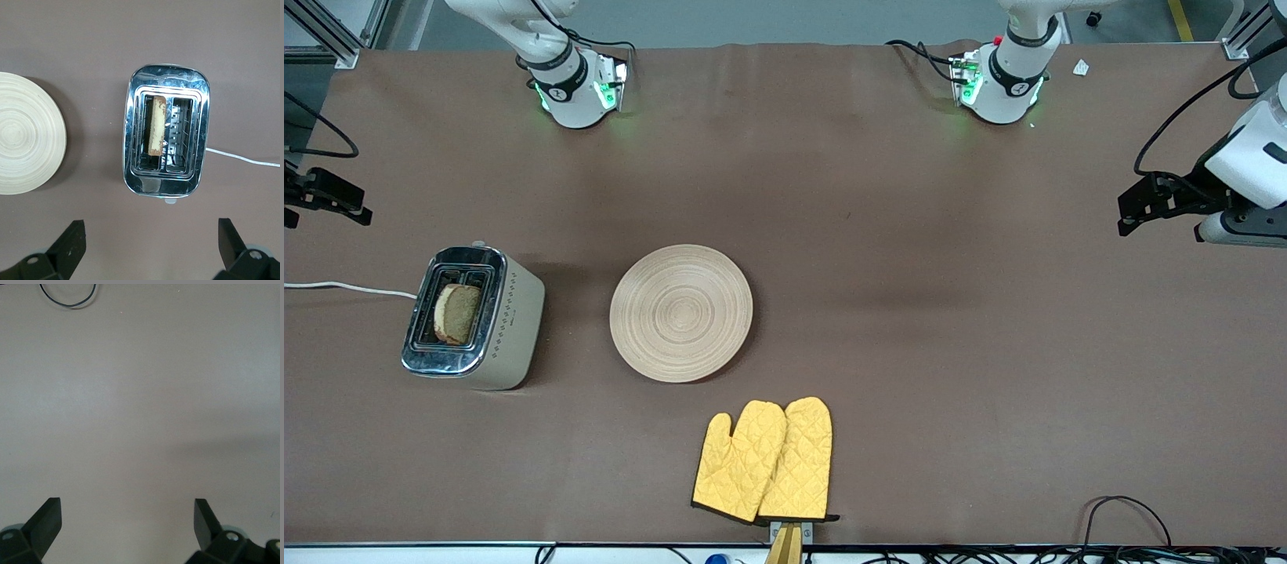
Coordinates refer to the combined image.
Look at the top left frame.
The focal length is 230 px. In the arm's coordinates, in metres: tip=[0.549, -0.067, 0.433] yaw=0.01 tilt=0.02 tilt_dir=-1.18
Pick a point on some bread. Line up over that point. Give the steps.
Bread: at (156, 125)
Going straight down, the gripper lands at: (158, 156)
Error right in the image ≈ -0.002 m
Error up in the image ≈ 0.055 m
Image right, in the arm's axes = (cos(yaw), sin(yaw)) = (cos(0.01), sin(0.01)) = (1.000, 0.010)
Image up, in the arm's axes = (-sin(yaw), cos(yaw)) = (-0.010, 1.000)
Move = error right × image right + error up × image up = -0.002 × (1.000, 0.010) + 0.055 × (-0.010, 1.000) = (-0.003, 0.055) m
New position = tip + move = (0.549, -0.067) + (-0.003, 0.055) = (0.546, -0.012) m
Length of the move = √((-0.003)² + 0.055²) = 0.055 m
Lined up already (within 0.02 m)? 0.055 ≥ 0.02, so no
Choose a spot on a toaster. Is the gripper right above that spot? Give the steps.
Toaster: at (166, 137)
Going straight down, the gripper lands at: (158, 156)
Error right in the image ≈ 0.015 m
Error up in the image ≈ 0.032 m
Image right, in the arm's axes = (cos(yaw), sin(yaw)) = (cos(0.01), sin(0.01)) = (1.000, 0.010)
Image up, in the arm's axes = (-sin(yaw), cos(yaw)) = (-0.010, 1.000)
Move = error right × image right + error up × image up = 0.015 × (1.000, 0.010) + 0.032 × (-0.010, 1.000) = (0.015, 0.032) m
New position = tip + move = (0.549, -0.067) + (0.015, 0.032) = (0.564, -0.035) m
Length of the move = √(0.015² + 0.032²) = 0.035 m
Lined up (within 0.02 m)? 0.035 ≥ 0.02, so no
